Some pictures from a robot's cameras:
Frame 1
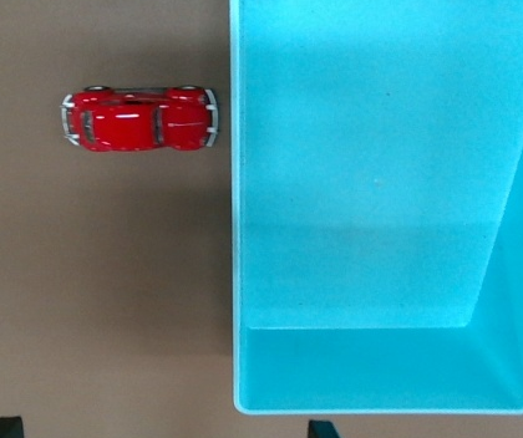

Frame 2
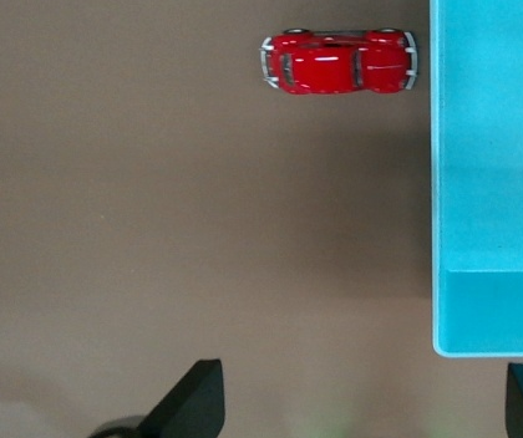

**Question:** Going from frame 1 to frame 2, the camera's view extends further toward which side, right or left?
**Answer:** left

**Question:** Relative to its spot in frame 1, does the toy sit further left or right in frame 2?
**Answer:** right

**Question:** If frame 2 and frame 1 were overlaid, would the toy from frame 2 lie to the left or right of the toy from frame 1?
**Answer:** right

